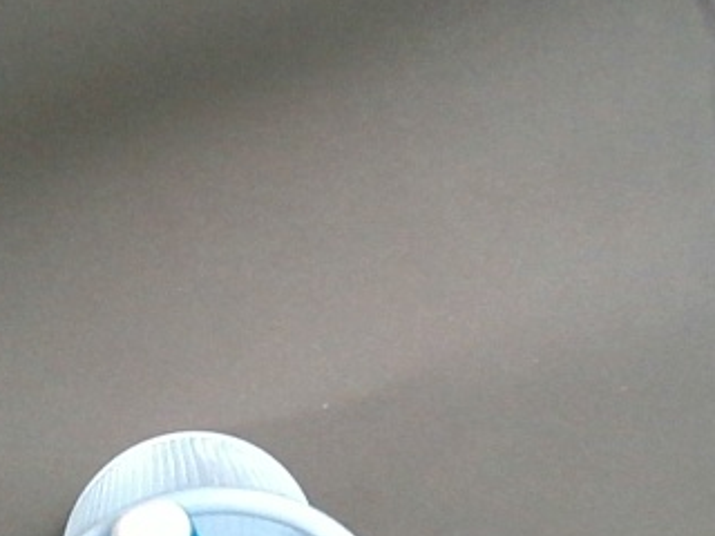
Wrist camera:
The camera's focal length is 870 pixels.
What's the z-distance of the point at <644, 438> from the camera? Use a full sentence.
Seen from the camera, the point at <644, 438> lies at a depth of 313 millimetres.

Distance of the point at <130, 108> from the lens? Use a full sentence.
The depth at the point at <130, 108> is 271 millimetres.

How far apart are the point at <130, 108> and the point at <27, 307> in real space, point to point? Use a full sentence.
The Euclidean distance from the point at <130, 108> to the point at <27, 307> measures 71 millimetres.

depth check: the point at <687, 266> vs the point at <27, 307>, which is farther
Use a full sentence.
Out of the point at <687, 266> and the point at <27, 307>, the one further from the camera is the point at <687, 266>.

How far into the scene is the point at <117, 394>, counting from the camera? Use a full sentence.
Along the camera's viewing axis, the point at <117, 394> is 265 millimetres out.

